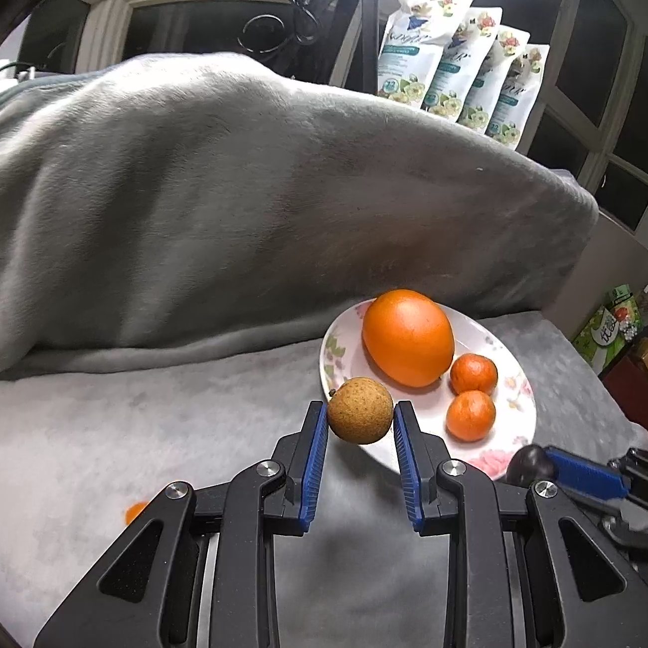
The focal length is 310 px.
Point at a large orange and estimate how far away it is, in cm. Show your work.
Location: (406, 334)
Edges: (376, 298), (441, 375)
Size in pixels = √((441 − 376)² + (375 − 298)²) = 101 px
Real size ≈ 7.4 cm
Distance = focal length × real size / size in pixels = 310 × 7.4 / 101 = 22.7 cm
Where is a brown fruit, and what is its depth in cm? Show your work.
Location: (360, 408)
Edges: (360, 377), (360, 444)
Size in pixels = 444 − 377 = 67 px
Real size ≈ 2.6 cm
Distance = focal length × real size / size in pixels = 310 × 2.6 / 67 = 12.0 cm
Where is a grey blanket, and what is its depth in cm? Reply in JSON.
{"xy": [160, 210], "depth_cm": 14.3}
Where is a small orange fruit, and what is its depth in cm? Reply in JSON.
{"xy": [470, 412], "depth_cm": 19.9}
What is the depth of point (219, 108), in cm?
11.7
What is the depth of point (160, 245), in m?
0.156
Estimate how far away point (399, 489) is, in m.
0.179
